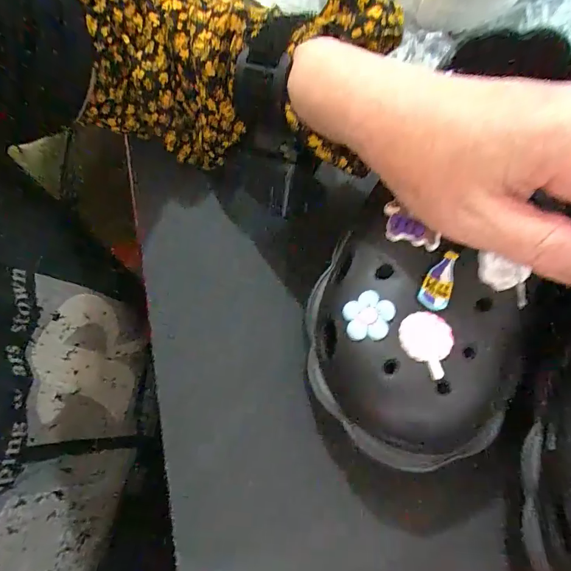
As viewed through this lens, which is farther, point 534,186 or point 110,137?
point 110,137

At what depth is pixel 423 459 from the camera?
18.6 cm

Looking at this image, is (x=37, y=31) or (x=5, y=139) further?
(x=5, y=139)

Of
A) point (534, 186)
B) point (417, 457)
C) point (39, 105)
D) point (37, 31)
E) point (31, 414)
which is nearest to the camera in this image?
point (534, 186)

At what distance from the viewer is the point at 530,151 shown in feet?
0.457

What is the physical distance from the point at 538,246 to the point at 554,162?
31 mm

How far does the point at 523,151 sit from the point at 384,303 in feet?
0.267

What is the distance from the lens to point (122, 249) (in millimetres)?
308

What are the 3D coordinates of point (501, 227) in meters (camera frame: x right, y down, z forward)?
(0.081, -0.022, 0.149)

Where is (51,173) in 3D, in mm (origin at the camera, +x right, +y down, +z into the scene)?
(-166, -80, 283)

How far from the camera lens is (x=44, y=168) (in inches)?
11.05

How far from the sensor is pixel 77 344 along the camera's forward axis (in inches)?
9.31

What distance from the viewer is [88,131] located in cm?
27.6

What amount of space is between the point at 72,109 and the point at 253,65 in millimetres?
136

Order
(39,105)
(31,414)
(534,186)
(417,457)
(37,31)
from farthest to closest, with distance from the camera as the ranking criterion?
(39,105)
(37,31)
(31,414)
(417,457)
(534,186)

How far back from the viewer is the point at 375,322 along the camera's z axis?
18.4cm

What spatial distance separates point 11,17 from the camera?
228 mm

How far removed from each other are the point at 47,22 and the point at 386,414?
286 mm

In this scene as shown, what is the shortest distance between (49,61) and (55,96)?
21 mm

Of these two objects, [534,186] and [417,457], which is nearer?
[534,186]

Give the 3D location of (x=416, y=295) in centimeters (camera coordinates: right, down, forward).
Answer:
(6.1, 0.5, 18.6)

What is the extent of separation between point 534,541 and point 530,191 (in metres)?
0.153

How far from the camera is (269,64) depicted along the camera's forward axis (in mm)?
204
